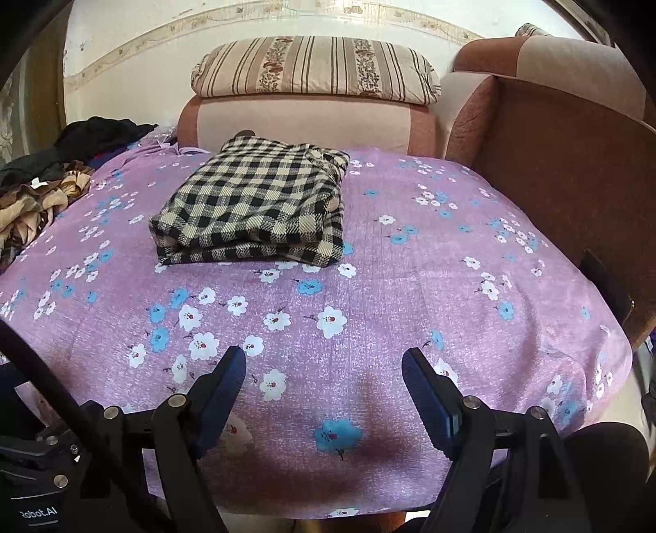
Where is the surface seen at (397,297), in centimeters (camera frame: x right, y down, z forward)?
(6.3, 1.4, 21.1)

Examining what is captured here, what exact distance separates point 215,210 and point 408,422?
25.2 cm

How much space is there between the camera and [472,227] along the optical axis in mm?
326

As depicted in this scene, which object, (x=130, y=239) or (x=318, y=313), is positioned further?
(x=130, y=239)

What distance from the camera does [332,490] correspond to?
10.4 centimetres

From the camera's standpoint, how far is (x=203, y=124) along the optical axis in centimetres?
57.3

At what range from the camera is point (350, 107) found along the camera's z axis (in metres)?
0.571

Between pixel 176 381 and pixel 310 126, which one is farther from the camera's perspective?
pixel 310 126

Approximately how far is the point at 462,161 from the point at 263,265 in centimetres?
74.8

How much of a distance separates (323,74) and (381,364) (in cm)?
70.9

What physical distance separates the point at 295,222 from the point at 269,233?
25 mm

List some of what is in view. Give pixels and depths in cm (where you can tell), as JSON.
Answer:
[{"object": "brown armrest", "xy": [574, 172]}, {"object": "striped pillow", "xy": [316, 68], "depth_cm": 50.7}]

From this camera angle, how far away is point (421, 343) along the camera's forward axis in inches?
6.84

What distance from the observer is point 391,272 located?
0.238 meters

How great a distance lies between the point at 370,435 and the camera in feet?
0.422

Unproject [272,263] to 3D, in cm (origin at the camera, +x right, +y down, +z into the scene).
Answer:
(-5.0, -1.8, 24.1)

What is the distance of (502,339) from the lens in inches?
6.89

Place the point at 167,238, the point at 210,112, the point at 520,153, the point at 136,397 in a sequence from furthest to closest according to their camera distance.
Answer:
the point at 210,112, the point at 520,153, the point at 167,238, the point at 136,397
